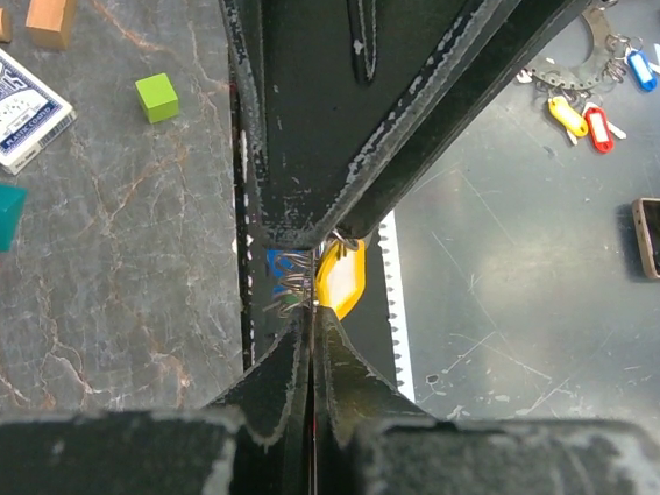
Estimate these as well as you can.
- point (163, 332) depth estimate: 14 in.
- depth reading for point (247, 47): 3 in.
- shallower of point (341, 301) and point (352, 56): Point (352, 56).
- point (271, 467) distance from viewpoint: 2 in.
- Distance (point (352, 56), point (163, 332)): 13 in.
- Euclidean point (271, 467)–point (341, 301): 5 in.
